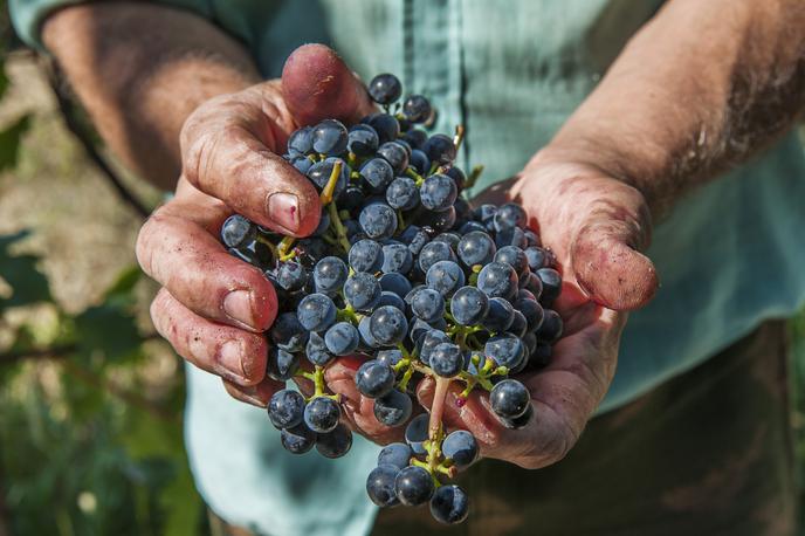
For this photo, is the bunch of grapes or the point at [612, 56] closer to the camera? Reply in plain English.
That would be the bunch of grapes.
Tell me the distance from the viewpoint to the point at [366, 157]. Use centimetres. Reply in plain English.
Looks like 59.3 centimetres.
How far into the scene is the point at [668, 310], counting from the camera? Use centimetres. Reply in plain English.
75.4 centimetres from the camera.
